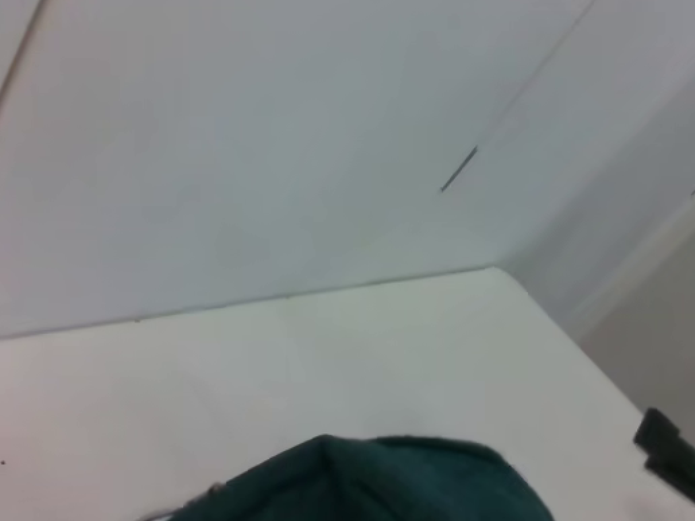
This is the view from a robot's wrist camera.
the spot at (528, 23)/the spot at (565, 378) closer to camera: The spot at (528, 23).
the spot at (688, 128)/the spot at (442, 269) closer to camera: The spot at (442, 269).
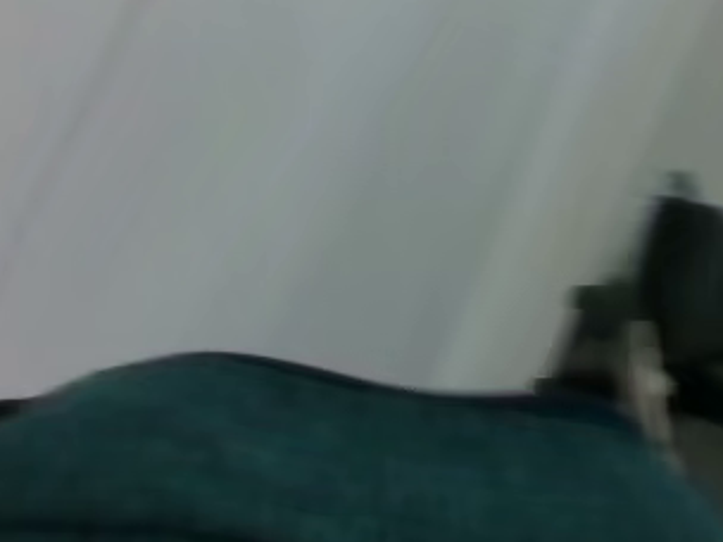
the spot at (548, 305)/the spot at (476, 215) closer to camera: The spot at (476, 215).
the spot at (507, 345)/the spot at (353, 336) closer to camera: The spot at (353, 336).
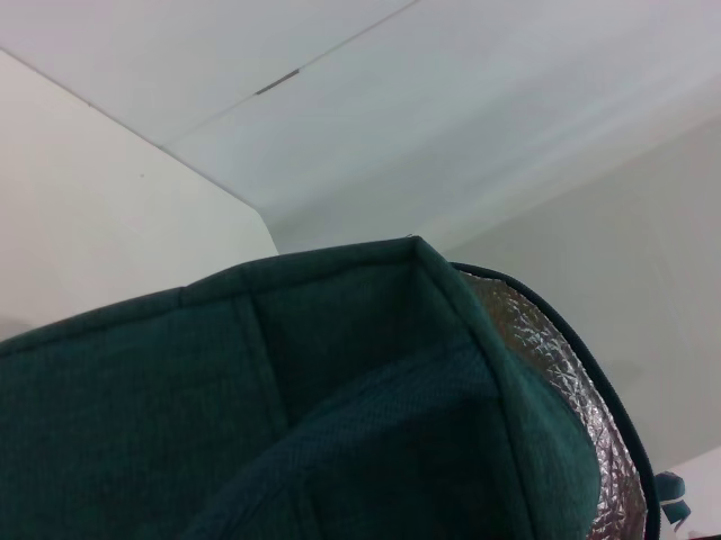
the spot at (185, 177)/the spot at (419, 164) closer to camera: The spot at (185, 177).
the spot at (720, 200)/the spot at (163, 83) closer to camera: The spot at (163, 83).
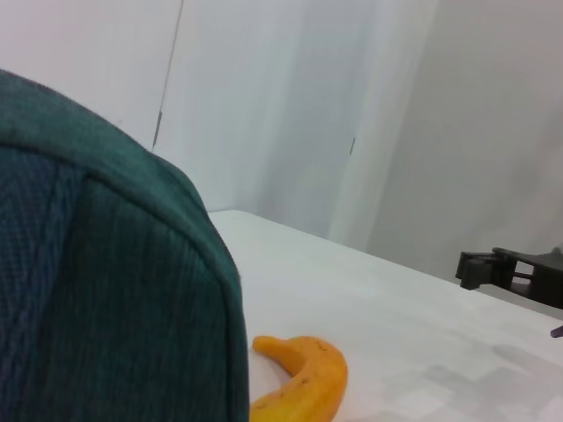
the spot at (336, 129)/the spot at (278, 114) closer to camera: The spot at (278, 114).
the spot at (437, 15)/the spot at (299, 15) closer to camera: The spot at (299, 15).
